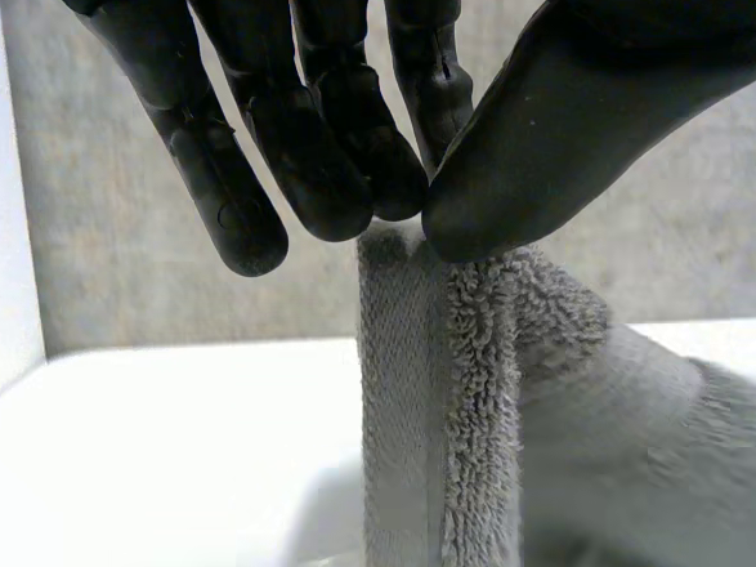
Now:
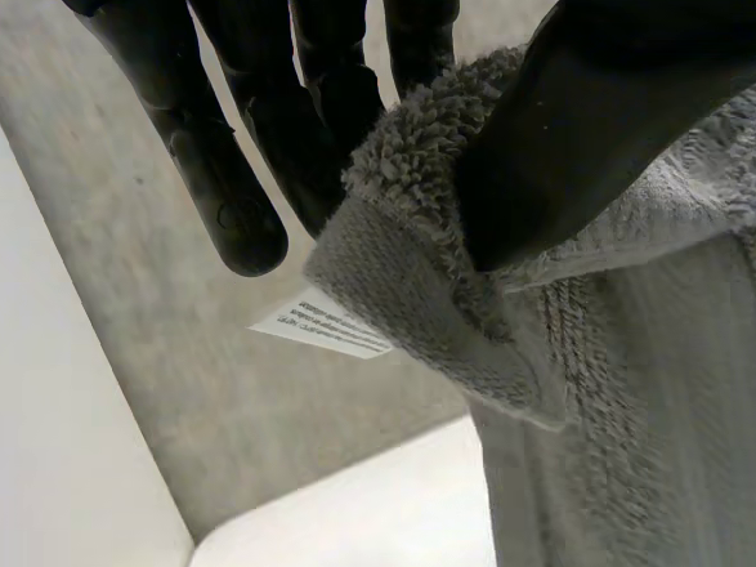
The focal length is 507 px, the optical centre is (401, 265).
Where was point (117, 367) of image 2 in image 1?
[24, 152]
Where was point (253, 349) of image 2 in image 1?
[174, 189]
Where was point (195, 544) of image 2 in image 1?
[45, 358]
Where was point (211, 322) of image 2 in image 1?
[141, 144]
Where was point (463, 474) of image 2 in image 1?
[336, 380]
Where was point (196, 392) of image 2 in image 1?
[100, 209]
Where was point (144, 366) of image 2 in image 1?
[54, 162]
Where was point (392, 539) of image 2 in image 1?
[239, 409]
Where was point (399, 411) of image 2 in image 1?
[302, 308]
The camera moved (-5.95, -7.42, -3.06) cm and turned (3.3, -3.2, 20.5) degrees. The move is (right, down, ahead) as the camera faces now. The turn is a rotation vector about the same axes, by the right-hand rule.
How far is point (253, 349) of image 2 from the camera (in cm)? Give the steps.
Same point in image 1: (174, 189)
Lens distortion: small
With the camera's turn undone = (174, 189) rotated by (-3.3, 3.2, -20.5) degrees = (200, 296)
Parallax in x = 200 - 253 = -53 px
Pixels from centre = 200 - 401 = -201 px
Depth = (focal length * move right - pixels from centre * move ahead) / parallax = (507 * (-5.95) - (-201) * (-3.06)) / (-53) = (-3016.65 - 615.06) / (-53) = -3631.71 / (-53) = 68.5 cm
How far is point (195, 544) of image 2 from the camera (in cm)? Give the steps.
Same point in image 1: (45, 358)
Lens distortion: small
With the camera's turn undone = (45, 358) rotated by (-3.3, 3.2, -20.5) degrees = (137, 497)
Parallax in x = 137 - 195 = -58 px
Pixels from centre = 137 - 401 = -264 px
Depth = (focal length * move right - pixels from centre * move ahead) / parallax = (507 * (-5.95) - (-264) * (-3.06)) / (-58) = (-3016.65 - 807.84) / (-58) = -3824.49 / (-58) = 65.9 cm
